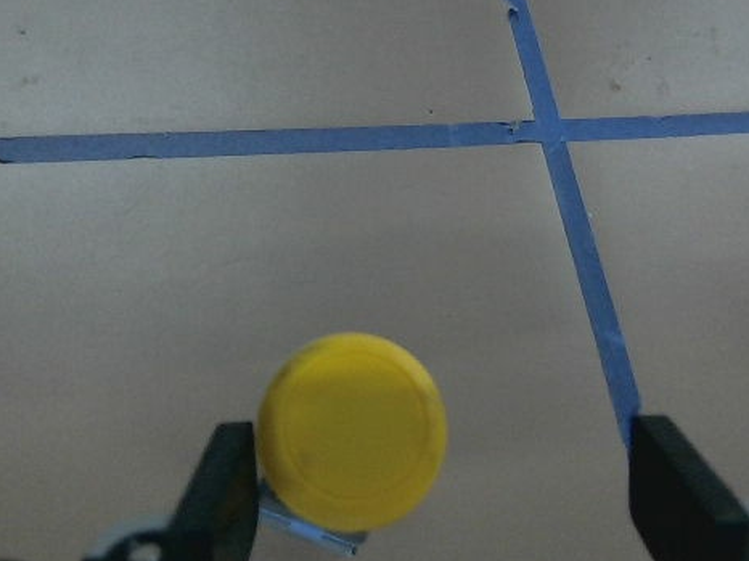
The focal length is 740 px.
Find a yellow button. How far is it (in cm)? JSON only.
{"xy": [351, 429], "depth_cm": 14.7}
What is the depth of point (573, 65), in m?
0.307
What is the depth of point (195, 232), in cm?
24.8
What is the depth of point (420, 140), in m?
0.278
